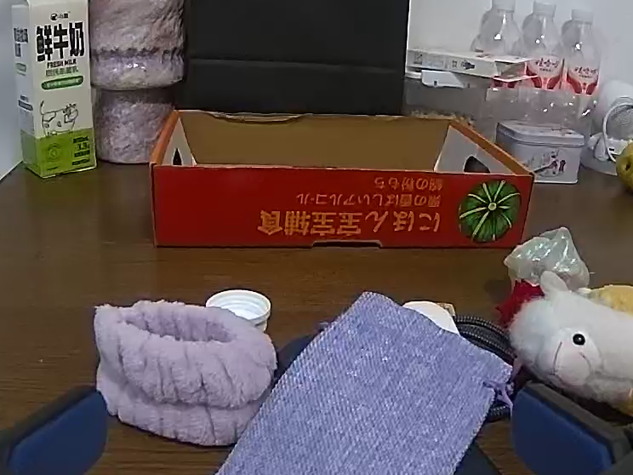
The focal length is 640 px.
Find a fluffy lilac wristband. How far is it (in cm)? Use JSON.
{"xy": [179, 368], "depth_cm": 27.9}
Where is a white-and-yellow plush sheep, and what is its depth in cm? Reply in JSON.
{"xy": [606, 344], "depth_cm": 29.5}
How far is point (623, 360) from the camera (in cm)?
29.4
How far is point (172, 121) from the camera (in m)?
0.642
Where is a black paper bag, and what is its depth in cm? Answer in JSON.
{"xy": [299, 2], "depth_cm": 69.1}
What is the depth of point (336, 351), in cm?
30.8
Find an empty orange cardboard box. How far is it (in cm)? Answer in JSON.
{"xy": [340, 210], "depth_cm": 52.2}
